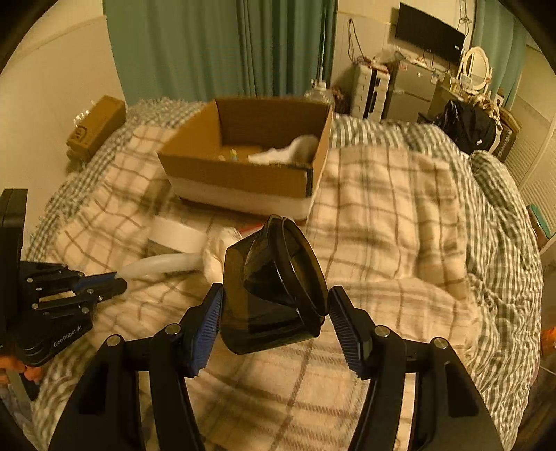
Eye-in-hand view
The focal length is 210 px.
Query: How far into the scene is point [452, 211], counting from the camera (centimeters)? Leave out the unit.
Result: 26.1
Query: Does point [180, 93] appear closer to the camera than point [225, 76] in this picture? Write 1 for yes and 0 for no.
Result: 1
Query: Let me know the depth of point [430, 227]. (Unit: centimeters) Leave out the unit.
Result: 26.9
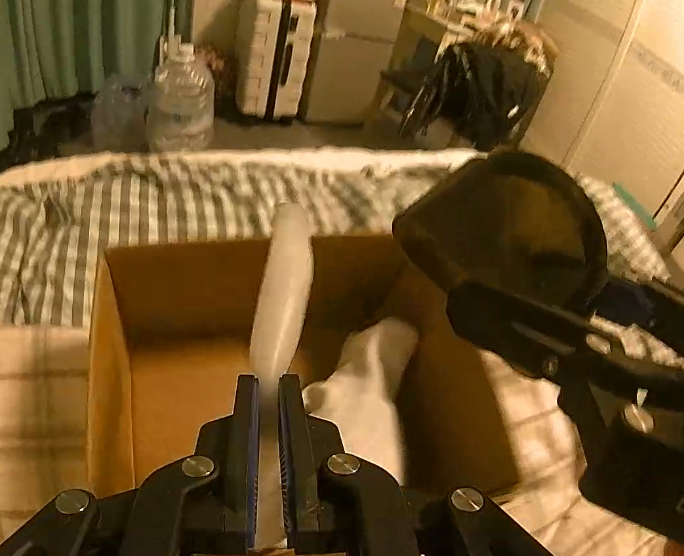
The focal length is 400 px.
Query: How far into the scene is point [35, 193], counting from the camera (centimeters)? Leave out the unit.
Result: 30.8
Query: Does point [73, 133] appear closer to the camera than point [71, 375] in this picture? Write 1 for yes and 0 for no.
Result: 0
Query: Let me know the depth of point [201, 308]. (Unit: centimeters) Leave out the unit.
Result: 25.7
